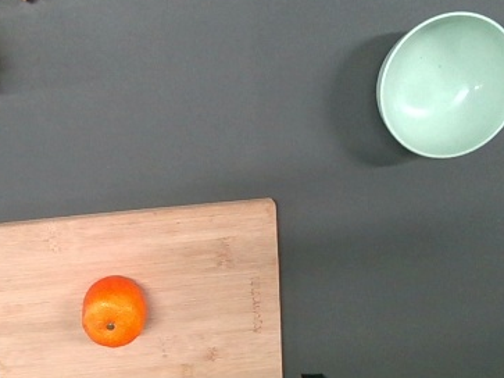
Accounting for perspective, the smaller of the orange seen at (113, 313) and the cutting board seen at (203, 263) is the orange.
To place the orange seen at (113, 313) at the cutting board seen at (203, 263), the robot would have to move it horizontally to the right in the image.
